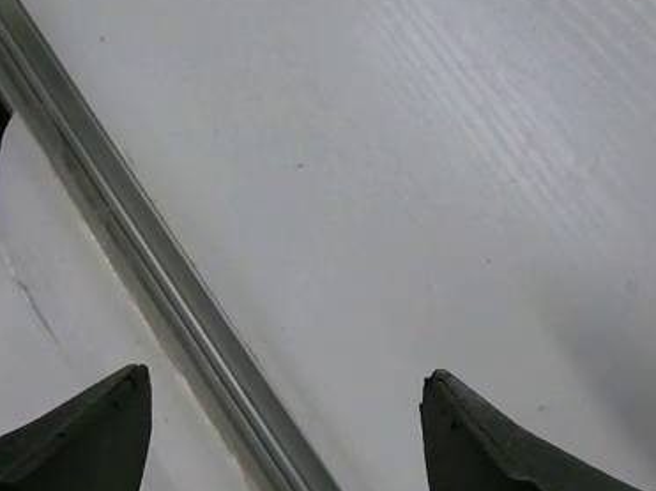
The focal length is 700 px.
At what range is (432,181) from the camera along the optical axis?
0.884 feet

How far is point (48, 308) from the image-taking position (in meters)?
0.53

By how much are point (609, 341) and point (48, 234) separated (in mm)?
394

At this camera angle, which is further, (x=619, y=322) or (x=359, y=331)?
(x=359, y=331)

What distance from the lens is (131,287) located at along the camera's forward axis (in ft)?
1.44

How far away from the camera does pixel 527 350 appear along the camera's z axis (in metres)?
0.26

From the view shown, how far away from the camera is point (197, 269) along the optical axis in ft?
1.29

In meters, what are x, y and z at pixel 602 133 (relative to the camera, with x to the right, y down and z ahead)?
(0.086, -0.035, 0.221)

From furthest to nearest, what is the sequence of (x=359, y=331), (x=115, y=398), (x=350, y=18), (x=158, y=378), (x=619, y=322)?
1. (x=158, y=378)
2. (x=359, y=331)
3. (x=350, y=18)
4. (x=619, y=322)
5. (x=115, y=398)

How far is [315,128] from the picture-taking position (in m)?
0.30

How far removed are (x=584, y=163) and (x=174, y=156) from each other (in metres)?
0.23

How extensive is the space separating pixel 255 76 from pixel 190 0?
0.177 ft

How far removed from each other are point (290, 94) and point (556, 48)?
121 millimetres

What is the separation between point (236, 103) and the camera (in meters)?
0.33

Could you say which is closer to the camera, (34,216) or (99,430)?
(99,430)

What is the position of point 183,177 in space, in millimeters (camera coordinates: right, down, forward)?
(-79, -36, 377)

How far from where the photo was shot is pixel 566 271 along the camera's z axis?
241 mm

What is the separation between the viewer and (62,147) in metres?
0.46

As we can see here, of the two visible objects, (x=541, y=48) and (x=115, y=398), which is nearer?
(x=115, y=398)

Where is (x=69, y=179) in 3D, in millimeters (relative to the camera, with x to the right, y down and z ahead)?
(-173, -44, 463)

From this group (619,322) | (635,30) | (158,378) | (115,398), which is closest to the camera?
(115,398)

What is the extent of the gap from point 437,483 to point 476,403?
0.71 inches
